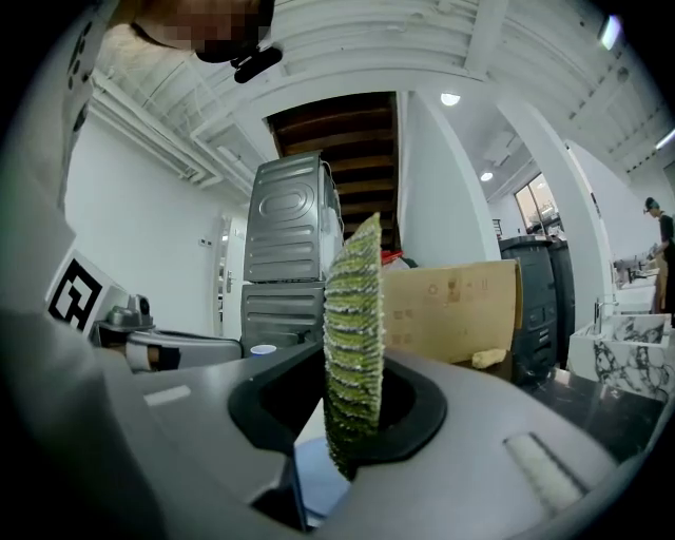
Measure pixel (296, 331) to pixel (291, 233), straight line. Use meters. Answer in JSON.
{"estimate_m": 0.50}

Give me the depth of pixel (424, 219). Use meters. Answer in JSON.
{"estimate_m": 1.33}

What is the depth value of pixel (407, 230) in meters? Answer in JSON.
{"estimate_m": 1.90}

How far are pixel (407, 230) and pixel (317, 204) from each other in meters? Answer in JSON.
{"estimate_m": 1.45}

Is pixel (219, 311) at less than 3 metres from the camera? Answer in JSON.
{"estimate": true}

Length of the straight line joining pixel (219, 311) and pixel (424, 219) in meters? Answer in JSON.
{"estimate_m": 2.80}

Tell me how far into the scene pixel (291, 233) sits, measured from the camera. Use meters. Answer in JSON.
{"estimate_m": 0.81}

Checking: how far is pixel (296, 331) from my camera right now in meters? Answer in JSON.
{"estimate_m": 0.73}

